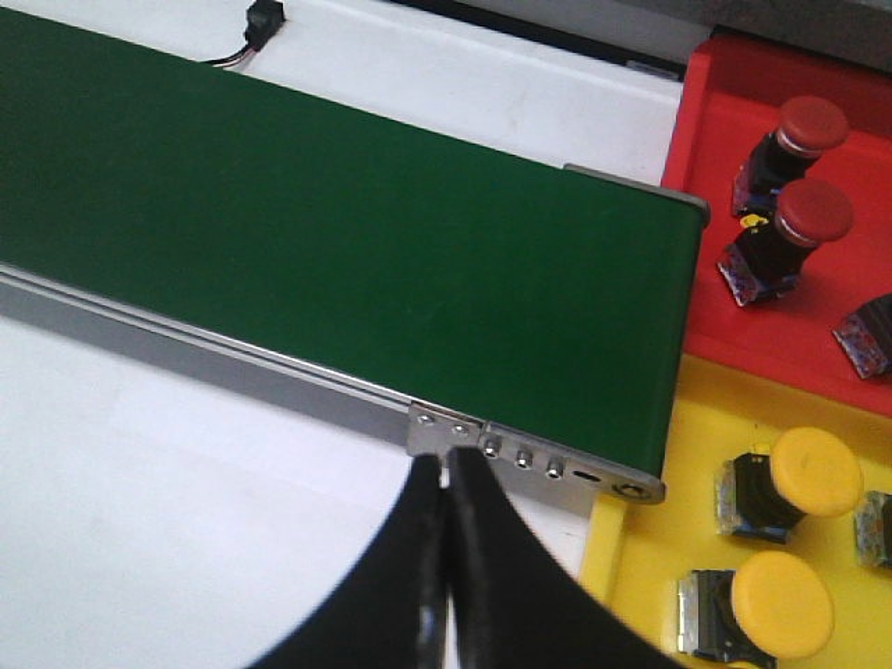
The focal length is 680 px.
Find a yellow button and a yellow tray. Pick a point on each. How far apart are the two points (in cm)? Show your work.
Yellow button: pixel (782, 602), depth ≈ 25.9 cm
Yellow tray: pixel (643, 549), depth ≈ 34.0 cm
Gap in the image plane ≈ 2.9 cm
Depth gap = 34.0 − 25.9 = 8.1 cm
Straight-line distance = √(gap in the image plane² + depth gap²) = √(2.9² + 8.1²) = 8.6 cm
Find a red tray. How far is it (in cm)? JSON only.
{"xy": [742, 77], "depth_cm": 47.8}
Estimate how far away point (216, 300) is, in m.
0.313
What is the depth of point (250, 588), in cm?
32.2
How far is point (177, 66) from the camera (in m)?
0.380
